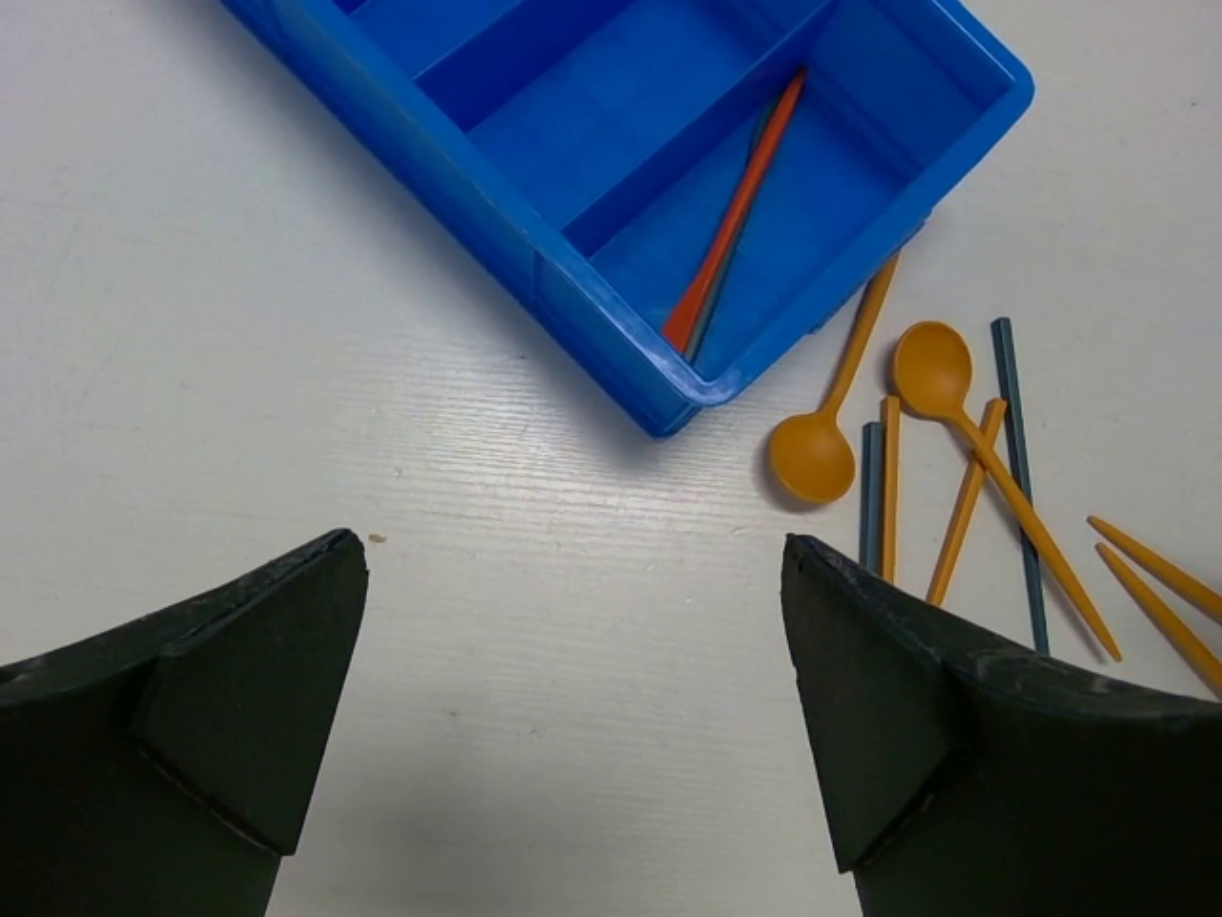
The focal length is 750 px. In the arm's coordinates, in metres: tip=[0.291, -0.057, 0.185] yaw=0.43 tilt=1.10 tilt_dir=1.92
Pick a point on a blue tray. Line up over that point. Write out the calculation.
Blue tray: at (575, 287)
Spot straight below the gripper: (525, 590)
Offset right in the picture ≈ 0.011 m
Offset up in the picture ≈ 0.100 m
Picture right, in the arm's axes = (cos(yaw), sin(yaw)) = (cos(0.43), sin(0.43)) = (0.909, 0.417)
Picture up, in the arm's axes = (-sin(yaw), cos(yaw)) = (-0.417, 0.909)
Move = offset right · picture right + offset up · picture up = 0.011 · (0.909, 0.417) + 0.100 · (-0.417, 0.909) = (-0.032, 0.095) m
Target = tip + move = (0.291, -0.057) + (-0.032, 0.095) = (0.259, 0.038) m
Distance to move = √((-0.032)² + 0.095²) = 0.100 m
Already lined up (within 0.02 m)? 0.100 ≥ 0.02, so no
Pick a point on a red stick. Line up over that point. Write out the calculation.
Red stick: at (736, 213)
Spot straight below the gripper: (525, 590)
Offset right in the picture ≈ 0.092 m
Offset up in the picture ≈ 0.172 m
Picture right, in the arm's axes = (cos(yaw), sin(yaw)) = (cos(0.43), sin(0.43)) = (0.909, 0.417)
Picture up, in the arm's axes = (-sin(yaw), cos(yaw)) = (-0.417, 0.909)
Move = offset right · picture right + offset up · picture up = 0.092 · (0.909, 0.417) + 0.172 · (-0.417, 0.909) = (0.012, 0.195) m
Target = tip + move = (0.291, -0.057) + (0.012, 0.195) = (0.303, 0.138) m
Distance to move = √(0.012² + 0.195²) = 0.195 m
Already lined up (within 0.02 m)? 0.195 ≥ 0.02, so no
